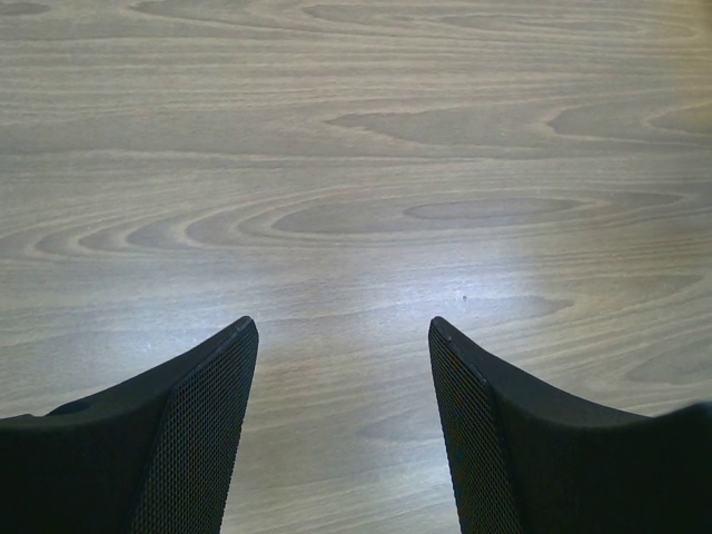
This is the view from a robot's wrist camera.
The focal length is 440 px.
Q1. How much distance lies between the surface at (526, 472) and the surface at (463, 265), point to point?
A1. 26.8 centimetres

Q2. camera-to-surface at (577, 81) minus camera-to-surface at (463, 265)?
A2. 5.7 centimetres

Q3. How far is the surface at (526, 472) from where the picture was taken?
A3. 6.3 centimetres

Q4. What is the distance between the camera and the surface at (446, 394)?
A4. 12.1 centimetres

Q5. Which is the closer of the two, the surface at (224, 389) or the surface at (442, 458)?
A5. the surface at (224, 389)

Q6. How far does the camera sit from the surface at (70, 278)?
A6. 26.5 centimetres

